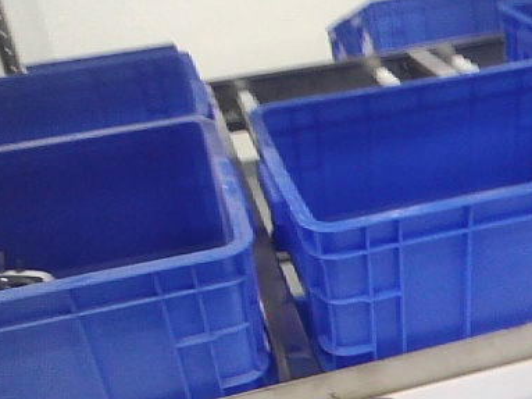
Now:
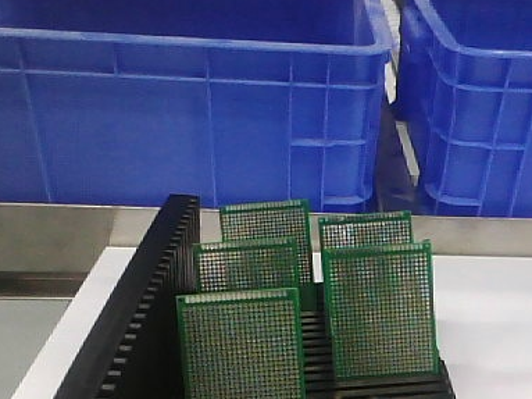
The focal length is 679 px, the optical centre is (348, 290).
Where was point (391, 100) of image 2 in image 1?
[271, 232]
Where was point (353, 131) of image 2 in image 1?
[234, 318]
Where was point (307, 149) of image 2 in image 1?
[193, 347]
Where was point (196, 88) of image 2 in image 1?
[66, 323]
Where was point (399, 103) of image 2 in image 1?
[279, 238]
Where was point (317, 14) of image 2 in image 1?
[179, 172]
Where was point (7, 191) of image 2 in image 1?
out of view
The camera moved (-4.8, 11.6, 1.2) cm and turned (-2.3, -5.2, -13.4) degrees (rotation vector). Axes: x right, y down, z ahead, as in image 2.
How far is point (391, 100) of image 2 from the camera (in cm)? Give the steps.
Same point in image 1: (271, 232)
Lens distortion: small
Corrected for the turn = (271, 232) rotated by (2.3, 5.2, 13.4) degrees = (351, 196)
Shift in y = 196 − 100 = 96 px
Pixels from centre = 196 − 290 = -94 px
Depth = (focal length × move down − pixels from centre × move ahead) / shift = (679 × 11.6 − (-94) × 1.2) / 96 = (7876.4 − (-112.8)) / 96 = 7989.2 / 96 = 83.2 cm
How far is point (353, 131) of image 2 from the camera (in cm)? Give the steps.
Same point in image 1: (234, 318)
Lens distortion: small
Corrected for the turn = (234, 318) rotated by (2.3, 5.2, 13.4) degrees = (296, 271)
Shift in y = 271 − 131 = 140 px
Pixels from centre = 271 − 290 = -19 px
Depth = (focal length × move down − pixels from centre × move ahead) / shift = (679 × 11.6 − (-19) × 1.2) / 140 = (7876.4 − (-22.8)) / 140 = 7899.2 / 140 = 56.4 cm
